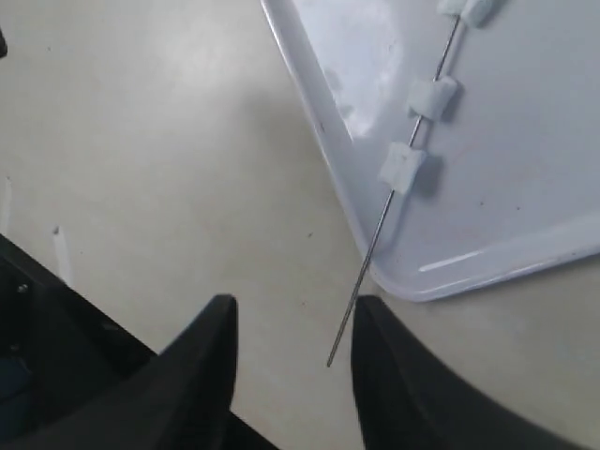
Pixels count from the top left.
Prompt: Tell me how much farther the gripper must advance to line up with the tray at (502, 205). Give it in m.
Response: 0.129m.

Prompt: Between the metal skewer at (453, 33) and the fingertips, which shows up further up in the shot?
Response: The metal skewer at (453, 33).

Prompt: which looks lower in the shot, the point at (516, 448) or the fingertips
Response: The point at (516, 448).

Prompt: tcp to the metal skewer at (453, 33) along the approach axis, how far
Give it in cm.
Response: 17.1cm.

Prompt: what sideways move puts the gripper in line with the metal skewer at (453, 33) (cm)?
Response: 8.8cm right.

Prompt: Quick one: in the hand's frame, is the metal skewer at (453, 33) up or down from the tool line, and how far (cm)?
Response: 7.2cm up.

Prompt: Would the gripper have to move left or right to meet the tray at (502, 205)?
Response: Right.

